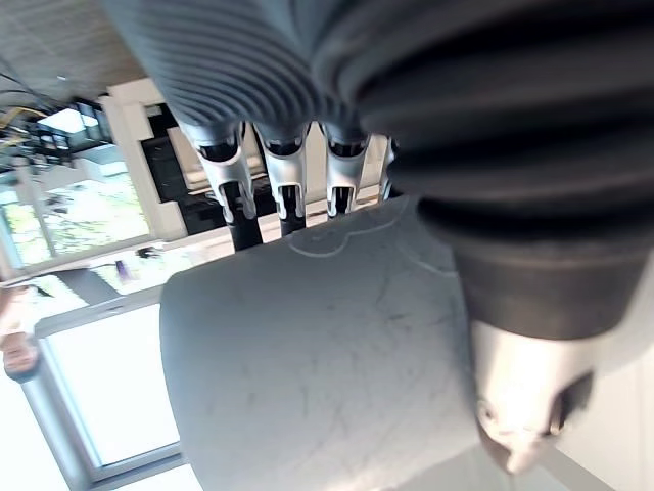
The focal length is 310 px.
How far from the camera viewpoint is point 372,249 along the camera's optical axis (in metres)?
0.089

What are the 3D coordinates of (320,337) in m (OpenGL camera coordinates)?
(-0.004, -0.021, -0.078)

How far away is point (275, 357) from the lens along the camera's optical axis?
0.077 metres

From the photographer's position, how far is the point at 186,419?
72 millimetres

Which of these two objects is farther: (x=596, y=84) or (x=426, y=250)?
(x=426, y=250)

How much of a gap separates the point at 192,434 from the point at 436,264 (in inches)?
2.90

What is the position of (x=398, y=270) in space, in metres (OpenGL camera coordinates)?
(0.017, -0.004, -0.085)

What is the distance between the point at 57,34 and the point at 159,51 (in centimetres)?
150.3

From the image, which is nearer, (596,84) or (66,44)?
(596,84)

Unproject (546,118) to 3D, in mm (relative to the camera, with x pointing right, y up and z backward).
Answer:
(29, 19, -44)

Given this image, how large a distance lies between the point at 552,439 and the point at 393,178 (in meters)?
0.064

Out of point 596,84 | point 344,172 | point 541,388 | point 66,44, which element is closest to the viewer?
point 596,84

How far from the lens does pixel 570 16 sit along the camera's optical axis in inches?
1.52

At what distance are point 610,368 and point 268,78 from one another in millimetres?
112

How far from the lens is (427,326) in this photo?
7.9 centimetres

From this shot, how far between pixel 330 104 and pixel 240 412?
0.077 meters

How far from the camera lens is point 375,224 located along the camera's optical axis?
0.094 meters

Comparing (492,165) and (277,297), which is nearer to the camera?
(492,165)

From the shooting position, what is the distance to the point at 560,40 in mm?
39

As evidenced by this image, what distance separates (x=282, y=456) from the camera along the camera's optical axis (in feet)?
0.236

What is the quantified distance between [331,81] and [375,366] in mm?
63

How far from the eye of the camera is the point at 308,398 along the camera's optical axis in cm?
7.5

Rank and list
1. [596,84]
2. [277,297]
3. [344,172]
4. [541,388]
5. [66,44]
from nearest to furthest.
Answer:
[596,84] → [541,388] → [277,297] → [344,172] → [66,44]
